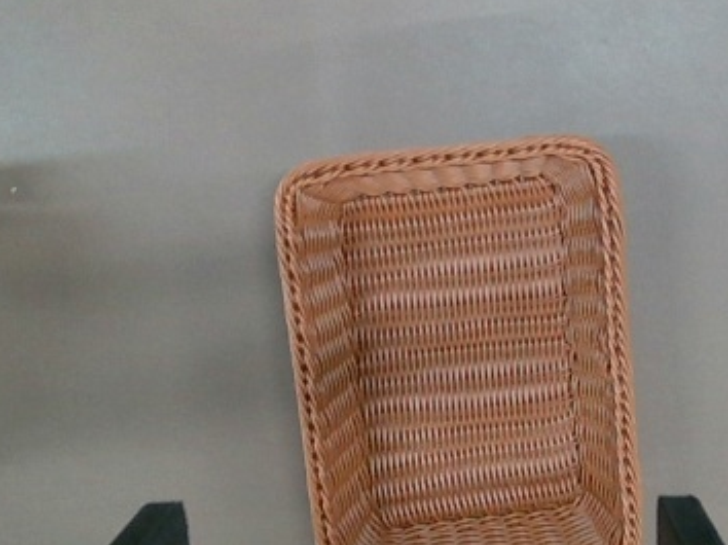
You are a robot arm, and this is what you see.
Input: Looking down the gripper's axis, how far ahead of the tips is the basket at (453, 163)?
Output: about 0.418 m
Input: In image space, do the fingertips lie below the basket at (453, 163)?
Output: yes
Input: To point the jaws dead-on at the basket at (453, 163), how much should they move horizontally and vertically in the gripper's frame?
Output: 0.002 m to the left and 0.055 m up
